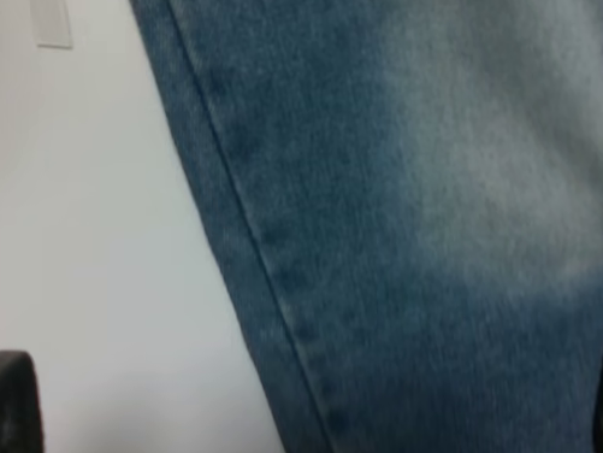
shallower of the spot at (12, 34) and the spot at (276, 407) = spot at (12, 34)
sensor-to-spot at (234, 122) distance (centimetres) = 22.4
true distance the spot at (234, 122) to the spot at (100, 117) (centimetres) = 4.0
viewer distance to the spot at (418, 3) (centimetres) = 22.4
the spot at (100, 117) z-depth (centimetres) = 22.3
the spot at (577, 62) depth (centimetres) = 23.4
